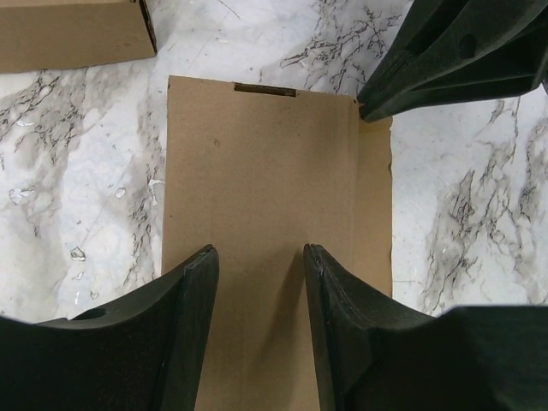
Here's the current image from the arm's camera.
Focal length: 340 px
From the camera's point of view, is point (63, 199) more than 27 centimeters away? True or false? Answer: false
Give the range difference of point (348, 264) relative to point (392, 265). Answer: around -6.4 centimeters
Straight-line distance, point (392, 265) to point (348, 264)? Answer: around 7.8 centimeters
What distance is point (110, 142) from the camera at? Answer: around 19.5 centimeters
